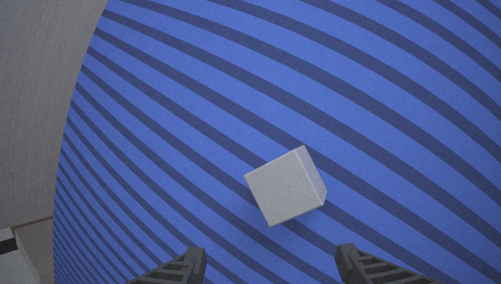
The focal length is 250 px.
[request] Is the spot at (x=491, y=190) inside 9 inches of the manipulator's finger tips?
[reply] yep
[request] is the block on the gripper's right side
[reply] yep
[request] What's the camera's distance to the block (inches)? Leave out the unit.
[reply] 5.5
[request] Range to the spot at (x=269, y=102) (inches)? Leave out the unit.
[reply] 7.0
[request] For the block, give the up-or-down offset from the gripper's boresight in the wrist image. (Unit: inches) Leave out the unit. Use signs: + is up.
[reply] +0.3
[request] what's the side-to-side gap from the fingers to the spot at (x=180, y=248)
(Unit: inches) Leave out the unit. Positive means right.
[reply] -3.0
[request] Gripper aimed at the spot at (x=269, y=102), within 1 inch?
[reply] nope
